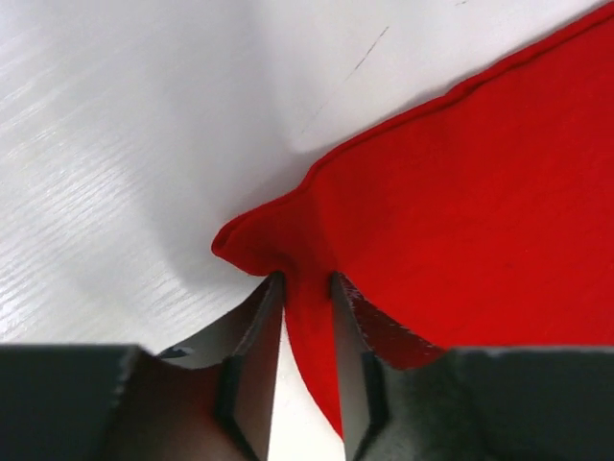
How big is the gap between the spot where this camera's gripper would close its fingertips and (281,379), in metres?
0.054

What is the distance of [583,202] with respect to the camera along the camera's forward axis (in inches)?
6.76

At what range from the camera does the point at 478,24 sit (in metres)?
0.128

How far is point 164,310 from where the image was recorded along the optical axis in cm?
14.2

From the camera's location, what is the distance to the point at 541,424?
0.030 meters

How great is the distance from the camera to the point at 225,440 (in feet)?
0.209

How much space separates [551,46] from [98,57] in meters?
0.152

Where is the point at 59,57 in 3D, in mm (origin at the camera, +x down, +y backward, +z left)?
(-49, -101, 68)

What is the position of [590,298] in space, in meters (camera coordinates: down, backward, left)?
(0.034, -0.204, -0.154)

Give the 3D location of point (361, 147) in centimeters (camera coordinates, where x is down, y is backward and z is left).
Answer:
(-3.1, -13.3, -1.8)

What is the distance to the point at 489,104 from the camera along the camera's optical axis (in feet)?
0.458

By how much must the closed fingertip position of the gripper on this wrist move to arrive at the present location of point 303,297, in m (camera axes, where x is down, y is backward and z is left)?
(0.007, -0.002, 0.001)

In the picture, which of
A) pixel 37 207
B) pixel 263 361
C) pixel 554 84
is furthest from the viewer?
pixel 554 84

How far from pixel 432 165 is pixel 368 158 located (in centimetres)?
2.7

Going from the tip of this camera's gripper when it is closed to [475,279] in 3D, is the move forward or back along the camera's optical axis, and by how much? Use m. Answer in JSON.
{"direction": "forward", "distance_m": 0.026}

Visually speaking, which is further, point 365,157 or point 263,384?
point 365,157

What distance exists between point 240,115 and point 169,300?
72mm

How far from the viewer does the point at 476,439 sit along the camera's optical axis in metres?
0.029

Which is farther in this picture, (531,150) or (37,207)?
(531,150)

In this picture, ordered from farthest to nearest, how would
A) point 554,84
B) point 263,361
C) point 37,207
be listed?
point 554,84, point 37,207, point 263,361

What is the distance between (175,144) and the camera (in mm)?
118

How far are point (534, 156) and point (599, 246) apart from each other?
0.244 ft

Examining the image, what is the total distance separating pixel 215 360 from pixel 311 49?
9.7 centimetres

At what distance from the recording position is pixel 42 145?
0.109 m

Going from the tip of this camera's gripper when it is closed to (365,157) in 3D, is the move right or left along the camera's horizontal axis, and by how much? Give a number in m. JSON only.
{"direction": "right", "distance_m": 0.021}

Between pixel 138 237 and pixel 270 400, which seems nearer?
pixel 270 400

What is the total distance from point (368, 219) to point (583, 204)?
108 millimetres
